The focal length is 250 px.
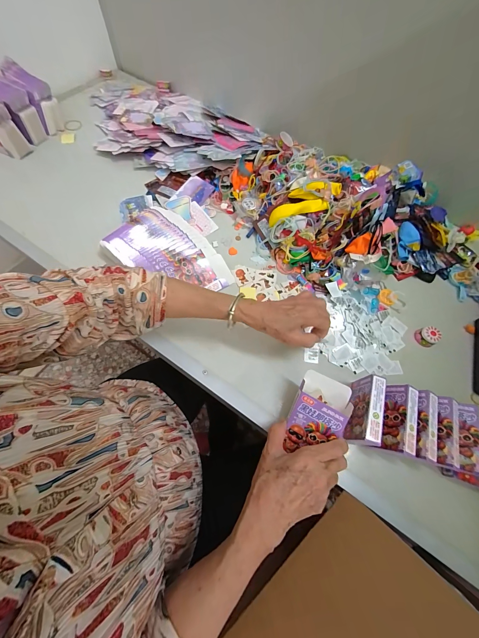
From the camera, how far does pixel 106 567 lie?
21.2cm

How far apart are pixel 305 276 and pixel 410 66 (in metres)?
0.414

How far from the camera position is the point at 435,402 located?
35.0 cm

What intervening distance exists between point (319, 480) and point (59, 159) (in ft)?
2.826

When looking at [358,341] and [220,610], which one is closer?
[220,610]

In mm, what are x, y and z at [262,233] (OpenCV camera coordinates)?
(48, -180, 527)

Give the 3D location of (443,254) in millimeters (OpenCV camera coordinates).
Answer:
(423, -135, 521)

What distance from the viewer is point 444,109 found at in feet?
1.646

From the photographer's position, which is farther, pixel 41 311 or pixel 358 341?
pixel 358 341

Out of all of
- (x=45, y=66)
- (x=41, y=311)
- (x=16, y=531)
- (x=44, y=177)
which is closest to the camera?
(x=16, y=531)

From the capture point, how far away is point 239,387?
404 mm

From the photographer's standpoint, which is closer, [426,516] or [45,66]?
[426,516]

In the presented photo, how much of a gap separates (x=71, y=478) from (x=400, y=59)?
0.765 m

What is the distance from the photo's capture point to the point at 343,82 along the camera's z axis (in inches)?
19.02

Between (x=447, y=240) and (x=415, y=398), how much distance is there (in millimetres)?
363

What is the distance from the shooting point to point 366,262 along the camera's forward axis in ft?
1.493

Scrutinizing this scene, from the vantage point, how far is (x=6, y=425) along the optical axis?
0.603 ft

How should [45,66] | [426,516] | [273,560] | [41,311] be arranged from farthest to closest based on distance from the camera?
[45,66]
[426,516]
[273,560]
[41,311]

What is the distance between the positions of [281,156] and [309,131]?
0.106 meters

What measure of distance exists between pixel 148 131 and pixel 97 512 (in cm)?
75.6

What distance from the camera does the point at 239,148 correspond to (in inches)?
21.86

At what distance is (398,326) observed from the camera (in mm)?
464

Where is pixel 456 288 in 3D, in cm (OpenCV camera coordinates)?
(43.7, -6.1, 50.6)
